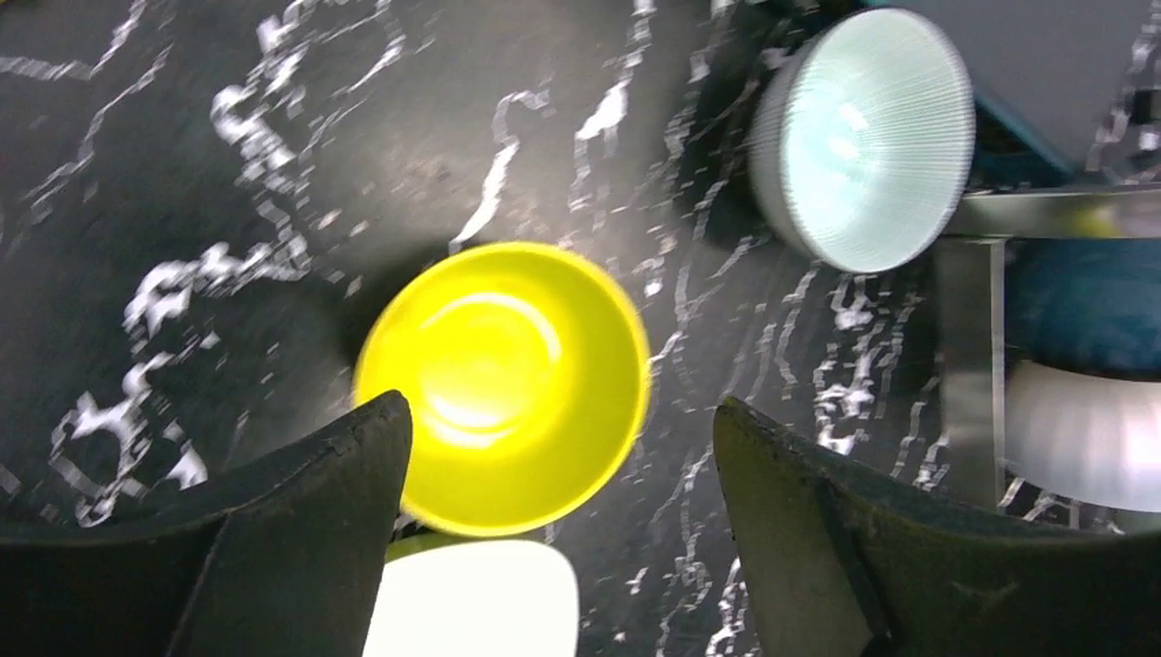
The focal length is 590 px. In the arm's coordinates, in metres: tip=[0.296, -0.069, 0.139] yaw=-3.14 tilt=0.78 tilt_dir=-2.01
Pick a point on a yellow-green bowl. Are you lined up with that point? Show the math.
Yellow-green bowl: pixel (509, 345)
Going straight down, the gripper lands at: (461, 329)
Error right in the picture ≈ 0.021 m
Error up in the picture ≈ -0.009 m
Picture right, in the arm's axes = (cos(yaw), sin(yaw)) = (cos(-3.14), sin(-3.14)) = (-1.000, -0.002)
Picture up, in the arm's axes = (-sin(yaw), cos(yaw)) = (0.002, -1.000)
Move = error right · picture right + error up · picture up = 0.021 · (-1.000, -0.002) + (-0.009) · (0.002, -1.000) = (-0.021, 0.009) m
New position = tip + move = (0.296, -0.069) + (-0.021, 0.009) = (0.275, -0.060) m
Length of the move = √((-0.021)² + 0.009²) = 0.023 m
Lined up (within 0.02 m)? 0.023 ≥ 0.02, so no
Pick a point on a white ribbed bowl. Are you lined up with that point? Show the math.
White ribbed bowl: pixel (864, 122)
Going straight down, the gripper lands at: (461, 329)
Error right in the picture ≈ 0.188 m
Error up in the picture ≈ 0.092 m
Picture right, in the arm's axes = (cos(yaw), sin(yaw)) = (cos(-3.14), sin(-3.14)) = (-1.000, -0.002)
Picture up, in the arm's axes = (-sin(yaw), cos(yaw)) = (0.002, -1.000)
Move = error right · picture right + error up · picture up = 0.188 · (-1.000, -0.002) + 0.092 · (0.002, -1.000) = (-0.188, -0.092) m
New position = tip + move = (0.296, -0.069) + (-0.188, -0.092) = (0.108, -0.161) m
Length of the move = √((-0.188)² + (-0.092)²) = 0.209 m
Lined up (within 0.02 m)? 0.209 ≥ 0.02, so no
